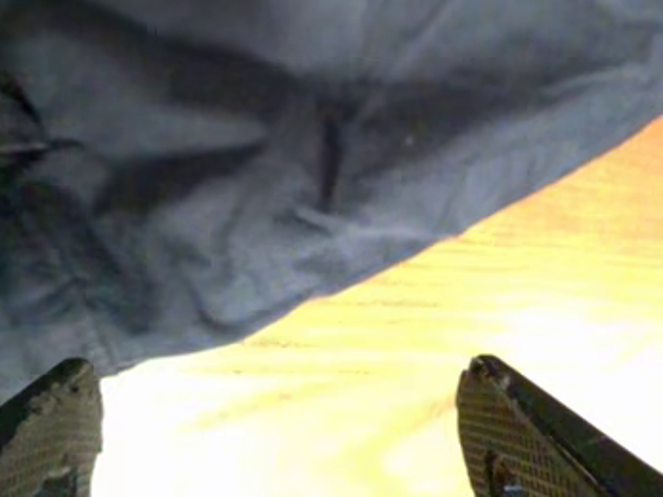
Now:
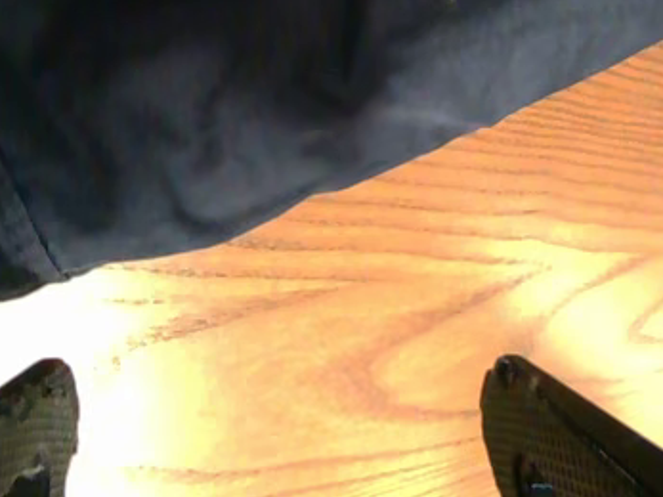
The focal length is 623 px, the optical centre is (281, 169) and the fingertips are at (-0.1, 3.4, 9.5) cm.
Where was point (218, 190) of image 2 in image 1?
[233, 299]
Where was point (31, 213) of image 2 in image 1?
[95, 320]
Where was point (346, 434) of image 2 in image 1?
out of view
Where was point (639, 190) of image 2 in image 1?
[625, 279]
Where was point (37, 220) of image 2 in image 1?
[99, 326]
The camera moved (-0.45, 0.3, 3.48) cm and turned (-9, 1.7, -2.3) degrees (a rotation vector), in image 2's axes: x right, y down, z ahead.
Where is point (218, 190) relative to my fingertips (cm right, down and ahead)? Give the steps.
Same point in image 1: (233, 299)
Lens distortion: small
Without the rotation = (233, 299) rotated by (9, -1.7, 2.3) degrees = (212, 197)
Parallax in y = 197 − 190 = 7 px, too small to triangulate
Estimated depth ≈ 11.6 cm
Right of the camera = (x − centre x) × depth ÷ focal length = (218 − 281) × 11.6 ÷ 623 = -1.2 cm
Down from the camera = (y − centre y) × depth ÷ focal length = (190 − 169) × 11.6 ÷ 623 = 0.4 cm
Offset = (right, down, depth) − fingertips = (-1.2, 0.4, 11.6) − (-0.1, 3.4, 9.5) = (-1.1, -3.0, 2.1) cm
If I closed now, would that point be between the fingertips? no
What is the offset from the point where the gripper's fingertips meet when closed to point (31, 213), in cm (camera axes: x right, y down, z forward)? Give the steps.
Same point in image 1: (95, 320)
Lens distortion: small
Without the rotation = (95, 320) rotated by (9, -1.7, 2.3) degrees = (76, 213)
Parallax in x = 76 − 31 = 45 px
Pixels from centre = 76 − 281 = -205 px
Depth = (focal length × move right − pixels from centre × move ahead) ÷ parallax = (623 × (-0.45) − (-205) × 3.48) ÷ 45 = (-280.35 − (-713.4)) ÷ 45 = 433.05 ÷ 45 = 9.6 cm
Right of the camera = (x − centre x) × depth ÷ focal length = (31 − 281) × 9.6 ÷ 623 = -3.9 cm
Down from the camera = (y − centre y) × depth ÷ focal length = (213 − 169) × 9.6 ÷ 623 = 0.7 cm
Offset = (right, down, depth) − fingertips = (-3.9, 0.7, 9.6) − (-0.1, 3.4, 9.5) = (-3.8, -2.7, 0.1) cm
If I closed now, would that point be between the fingertips? no
